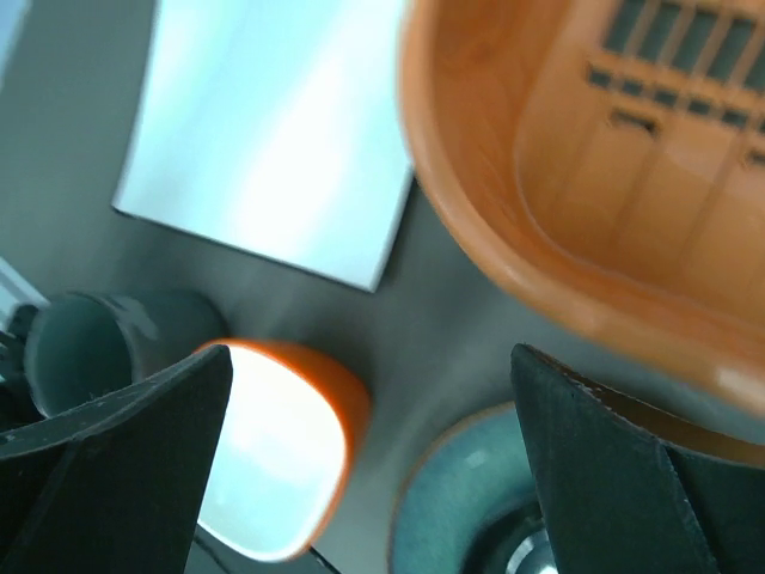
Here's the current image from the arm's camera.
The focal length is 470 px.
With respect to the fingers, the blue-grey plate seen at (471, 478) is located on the right.
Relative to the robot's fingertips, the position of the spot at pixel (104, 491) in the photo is lower.
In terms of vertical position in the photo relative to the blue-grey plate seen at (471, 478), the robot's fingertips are further up.
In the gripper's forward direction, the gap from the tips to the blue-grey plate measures 8 millimeters.
